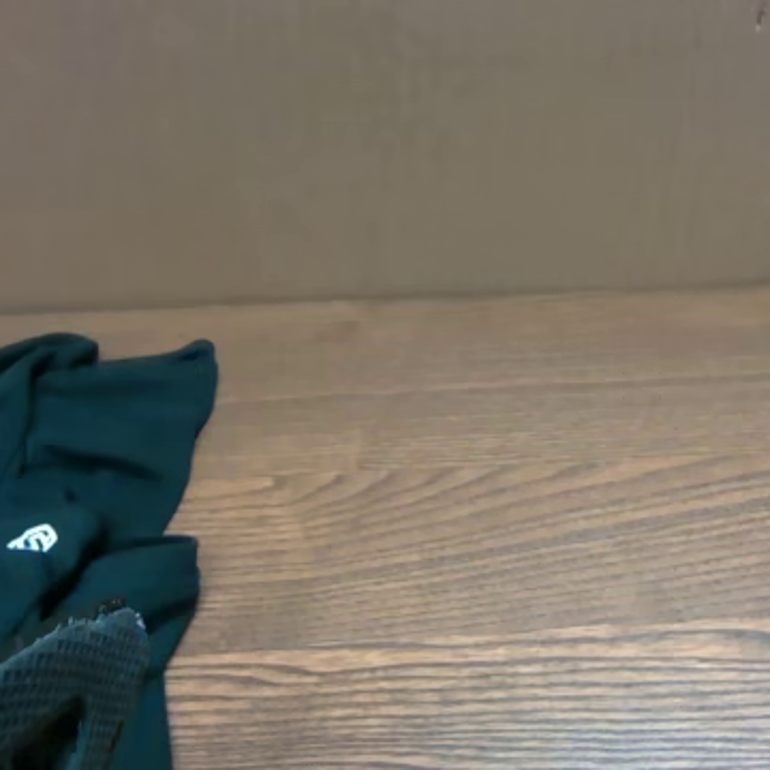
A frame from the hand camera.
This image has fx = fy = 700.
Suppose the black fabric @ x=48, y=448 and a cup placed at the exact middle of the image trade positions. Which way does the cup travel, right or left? left
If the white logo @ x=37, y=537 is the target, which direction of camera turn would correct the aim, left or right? left
